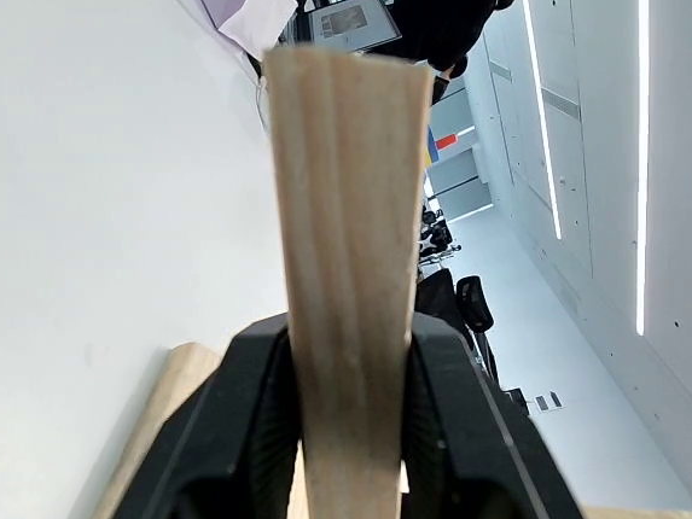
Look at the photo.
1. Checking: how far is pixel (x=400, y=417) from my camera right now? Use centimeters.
Pixel (x=400, y=417) is at a depth of 7.1 cm.
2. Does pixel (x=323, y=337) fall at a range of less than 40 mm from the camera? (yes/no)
No.
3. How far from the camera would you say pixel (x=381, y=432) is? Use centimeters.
Relative to the camera, pixel (x=381, y=432) sits at a depth of 7.3 cm.
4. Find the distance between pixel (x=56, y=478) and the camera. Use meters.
From the lens, pixel (x=56, y=478) is about 0.128 m away.
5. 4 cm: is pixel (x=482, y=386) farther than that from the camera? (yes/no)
Yes.
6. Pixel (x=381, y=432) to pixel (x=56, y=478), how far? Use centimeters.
Measured point to point, pixel (x=381, y=432) and pixel (x=56, y=478) are 13.7 cm apart.
